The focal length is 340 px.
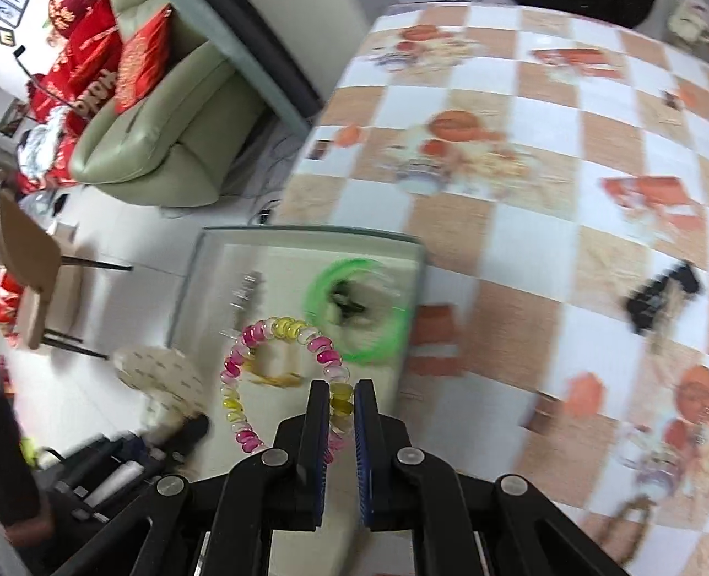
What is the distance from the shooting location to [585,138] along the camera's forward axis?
0.223 meters

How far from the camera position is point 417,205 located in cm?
26.4

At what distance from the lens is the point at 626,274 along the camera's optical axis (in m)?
0.186

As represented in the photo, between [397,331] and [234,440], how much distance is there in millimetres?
160

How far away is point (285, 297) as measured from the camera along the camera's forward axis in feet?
0.911

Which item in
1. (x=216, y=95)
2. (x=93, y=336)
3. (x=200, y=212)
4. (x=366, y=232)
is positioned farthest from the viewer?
(x=93, y=336)

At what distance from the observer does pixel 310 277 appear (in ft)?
0.900

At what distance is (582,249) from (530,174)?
7.3 cm

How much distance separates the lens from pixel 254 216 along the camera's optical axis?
1.118 meters

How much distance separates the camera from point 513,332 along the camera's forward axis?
8.22 inches

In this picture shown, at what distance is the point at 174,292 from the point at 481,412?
1.249 meters

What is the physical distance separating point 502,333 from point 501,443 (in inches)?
2.88

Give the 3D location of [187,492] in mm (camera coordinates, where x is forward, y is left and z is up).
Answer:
(57, 36, -44)

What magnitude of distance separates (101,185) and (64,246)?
3.049ft

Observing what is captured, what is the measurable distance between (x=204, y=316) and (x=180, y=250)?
1.096m

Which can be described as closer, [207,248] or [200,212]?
[207,248]

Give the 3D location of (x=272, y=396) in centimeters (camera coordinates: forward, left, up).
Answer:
(25.2, 6.4, -8.5)

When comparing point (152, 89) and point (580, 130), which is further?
point (152, 89)

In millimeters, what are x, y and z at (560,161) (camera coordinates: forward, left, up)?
(228, -170, 106)

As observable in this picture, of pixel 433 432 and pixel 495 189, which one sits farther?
pixel 495 189

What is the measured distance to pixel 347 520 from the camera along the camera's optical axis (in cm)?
20.3

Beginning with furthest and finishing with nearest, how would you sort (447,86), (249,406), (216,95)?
(216,95) → (447,86) → (249,406)

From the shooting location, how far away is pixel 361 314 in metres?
0.248
